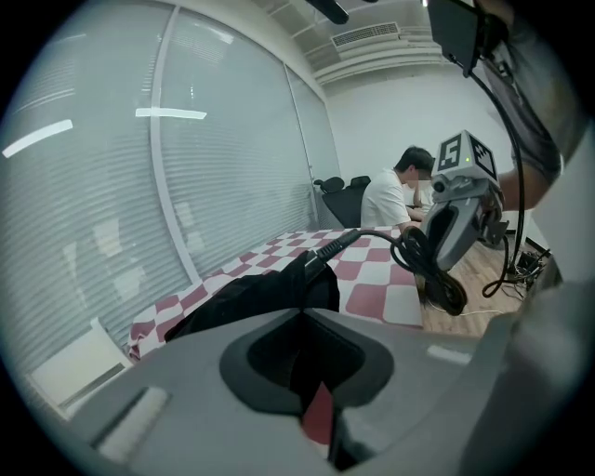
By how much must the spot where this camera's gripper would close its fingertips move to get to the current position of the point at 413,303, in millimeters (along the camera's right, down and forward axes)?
(180, 55, 71)

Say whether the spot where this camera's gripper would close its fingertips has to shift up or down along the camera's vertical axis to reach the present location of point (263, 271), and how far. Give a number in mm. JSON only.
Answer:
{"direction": "down", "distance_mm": 53}

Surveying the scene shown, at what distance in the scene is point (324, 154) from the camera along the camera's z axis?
1456 millimetres

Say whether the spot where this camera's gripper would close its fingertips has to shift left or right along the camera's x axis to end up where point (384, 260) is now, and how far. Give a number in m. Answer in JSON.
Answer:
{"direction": "right", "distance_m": 0.208}

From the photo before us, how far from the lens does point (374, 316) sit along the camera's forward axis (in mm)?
188

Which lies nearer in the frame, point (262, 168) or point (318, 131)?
point (262, 168)

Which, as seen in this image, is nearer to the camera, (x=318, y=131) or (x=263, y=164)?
(x=263, y=164)

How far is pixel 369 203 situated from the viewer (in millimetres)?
853

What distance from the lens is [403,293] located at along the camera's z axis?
0.685ft

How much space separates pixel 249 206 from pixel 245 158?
249 millimetres

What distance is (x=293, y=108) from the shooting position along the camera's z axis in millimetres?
945

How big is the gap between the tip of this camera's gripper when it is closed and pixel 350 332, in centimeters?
4.8

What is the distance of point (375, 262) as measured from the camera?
1.066ft

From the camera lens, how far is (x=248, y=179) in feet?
2.116

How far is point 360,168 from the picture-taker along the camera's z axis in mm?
1840

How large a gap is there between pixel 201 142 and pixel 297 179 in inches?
27.40

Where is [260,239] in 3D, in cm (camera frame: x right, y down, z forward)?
(-20.0, 0.8, 71.8)

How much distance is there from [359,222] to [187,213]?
1033mm

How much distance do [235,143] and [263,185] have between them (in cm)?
25.8

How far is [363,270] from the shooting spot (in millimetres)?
312

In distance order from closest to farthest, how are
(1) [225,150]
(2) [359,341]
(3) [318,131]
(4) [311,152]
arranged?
1. (2) [359,341]
2. (1) [225,150]
3. (4) [311,152]
4. (3) [318,131]

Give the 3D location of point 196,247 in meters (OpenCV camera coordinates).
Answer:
(-0.380, 0.037, 0.453)

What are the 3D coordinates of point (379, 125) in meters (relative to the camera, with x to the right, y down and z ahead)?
(1.153, -1.603, 1.519)

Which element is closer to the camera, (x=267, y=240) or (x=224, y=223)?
(x=224, y=223)

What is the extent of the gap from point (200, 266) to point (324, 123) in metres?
2.096

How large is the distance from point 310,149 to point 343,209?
2.248 feet

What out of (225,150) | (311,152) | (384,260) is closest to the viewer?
(384,260)
